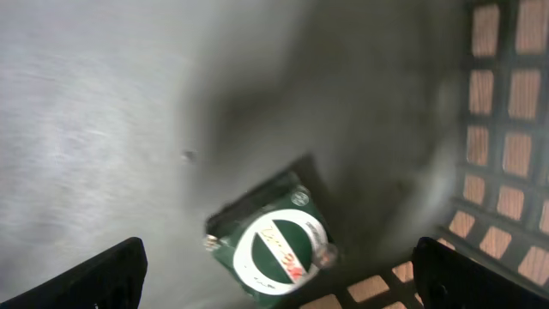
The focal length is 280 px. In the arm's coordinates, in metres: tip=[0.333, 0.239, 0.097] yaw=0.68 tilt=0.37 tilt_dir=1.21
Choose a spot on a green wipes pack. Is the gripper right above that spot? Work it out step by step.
Green wipes pack: pixel (268, 237)
Where the gripper would land: (234, 178)
Offset right in the image ≈ 0.014 m
Offset up in the image ≈ -0.028 m
Image right, in the arm's axes = (cos(yaw), sin(yaw)) = (cos(0.68), sin(0.68)) = (0.778, 0.629)
Image up, in the arm's axes = (-sin(yaw), cos(yaw)) = (-0.629, 0.778)
Move = offset right × image right + offset up × image up = 0.014 × (0.778, 0.629) + (-0.028) × (-0.629, 0.778) = (0.029, -0.013) m
Goal = tip + move = (0.333, 0.239) + (0.029, -0.013) = (0.362, 0.226) m
Distance to move = √(0.029² + (-0.013)²) = 0.032 m
Lined up (within 0.02 m)? 0.032 ≥ 0.02, so no
